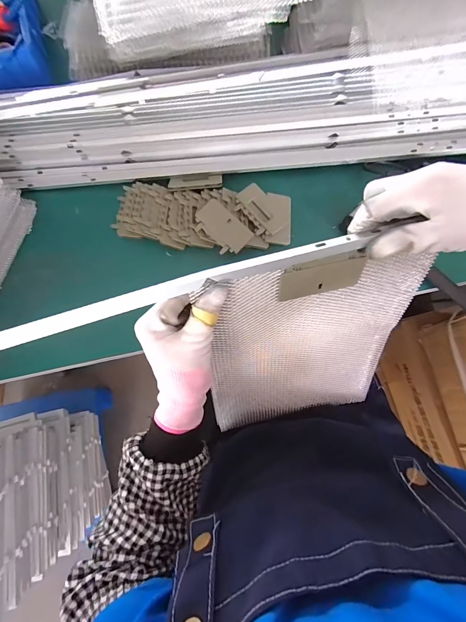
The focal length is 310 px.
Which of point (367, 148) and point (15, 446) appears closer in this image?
point (367, 148)

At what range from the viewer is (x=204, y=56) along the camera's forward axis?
52.2 centimetres

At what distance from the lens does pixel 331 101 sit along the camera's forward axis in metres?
0.490

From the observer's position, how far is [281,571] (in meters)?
0.203

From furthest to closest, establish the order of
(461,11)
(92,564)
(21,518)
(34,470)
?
(34,470), (21,518), (461,11), (92,564)

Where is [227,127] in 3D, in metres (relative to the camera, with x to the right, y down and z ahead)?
(-0.009, -0.300, 0.506)

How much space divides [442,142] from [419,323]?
0.371 m

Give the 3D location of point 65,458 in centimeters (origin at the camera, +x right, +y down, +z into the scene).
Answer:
(-39.7, 35.0, 73.4)

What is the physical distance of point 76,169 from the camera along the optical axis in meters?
0.514

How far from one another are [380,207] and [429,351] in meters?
0.552

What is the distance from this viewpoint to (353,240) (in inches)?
10.86

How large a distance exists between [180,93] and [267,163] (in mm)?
167

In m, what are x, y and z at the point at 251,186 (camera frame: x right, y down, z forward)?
(0.030, -0.197, 0.491)

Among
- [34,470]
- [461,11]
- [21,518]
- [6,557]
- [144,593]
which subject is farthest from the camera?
[34,470]

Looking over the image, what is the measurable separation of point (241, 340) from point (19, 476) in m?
0.479

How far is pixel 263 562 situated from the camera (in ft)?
0.707

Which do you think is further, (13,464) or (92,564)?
(13,464)

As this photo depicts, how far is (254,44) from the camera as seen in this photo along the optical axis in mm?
508

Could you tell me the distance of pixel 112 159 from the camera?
0.507 metres

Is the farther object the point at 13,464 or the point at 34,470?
the point at 34,470

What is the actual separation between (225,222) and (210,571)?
406mm

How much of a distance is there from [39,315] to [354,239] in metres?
0.520

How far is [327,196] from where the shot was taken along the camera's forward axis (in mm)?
526
